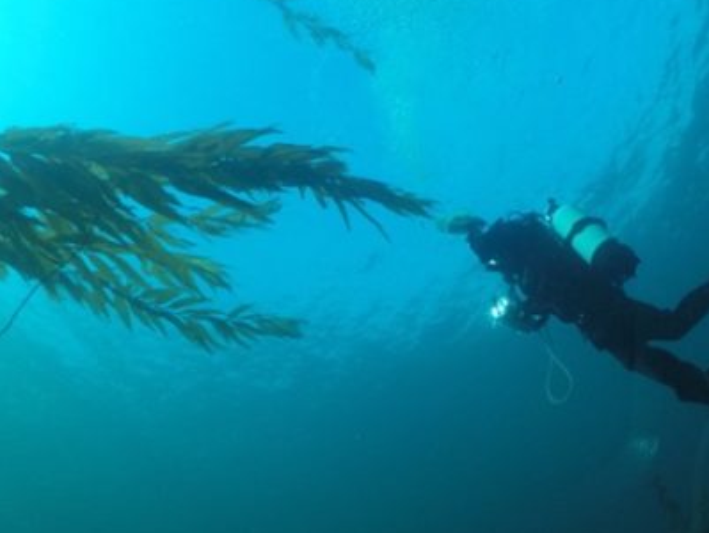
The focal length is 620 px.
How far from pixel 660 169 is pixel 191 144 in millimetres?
24376

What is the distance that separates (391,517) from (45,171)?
125 feet

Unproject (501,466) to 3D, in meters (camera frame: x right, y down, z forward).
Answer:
(7.98, 10.78, 34.57)

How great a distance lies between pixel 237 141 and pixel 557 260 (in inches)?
168

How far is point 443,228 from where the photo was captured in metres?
6.97

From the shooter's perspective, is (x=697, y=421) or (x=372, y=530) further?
(x=372, y=530)

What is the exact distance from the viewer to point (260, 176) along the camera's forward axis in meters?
2.67

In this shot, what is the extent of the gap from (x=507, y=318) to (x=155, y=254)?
4.39 m

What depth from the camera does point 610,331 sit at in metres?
5.89

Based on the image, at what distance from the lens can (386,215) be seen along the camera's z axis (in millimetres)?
20517

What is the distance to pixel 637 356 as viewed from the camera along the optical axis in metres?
5.77

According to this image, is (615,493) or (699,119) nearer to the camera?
(699,119)

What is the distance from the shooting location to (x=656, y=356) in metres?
5.66

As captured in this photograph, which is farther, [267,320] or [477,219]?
[477,219]

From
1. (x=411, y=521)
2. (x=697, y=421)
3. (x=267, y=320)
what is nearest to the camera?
(x=267, y=320)

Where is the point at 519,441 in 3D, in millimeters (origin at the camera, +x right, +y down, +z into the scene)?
(8757, 9230, 33774)

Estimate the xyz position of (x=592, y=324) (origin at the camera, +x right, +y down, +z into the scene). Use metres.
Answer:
(2.27, 0.54, 6.02)

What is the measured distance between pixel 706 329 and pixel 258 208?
28.5m

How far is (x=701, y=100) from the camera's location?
21277 mm

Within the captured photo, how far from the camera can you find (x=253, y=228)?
11.6 feet

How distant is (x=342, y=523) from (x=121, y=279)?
39603 mm

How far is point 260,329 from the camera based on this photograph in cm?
382

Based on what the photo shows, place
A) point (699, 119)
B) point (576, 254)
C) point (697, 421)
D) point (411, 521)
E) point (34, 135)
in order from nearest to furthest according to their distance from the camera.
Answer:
point (34, 135) → point (576, 254) → point (699, 119) → point (697, 421) → point (411, 521)
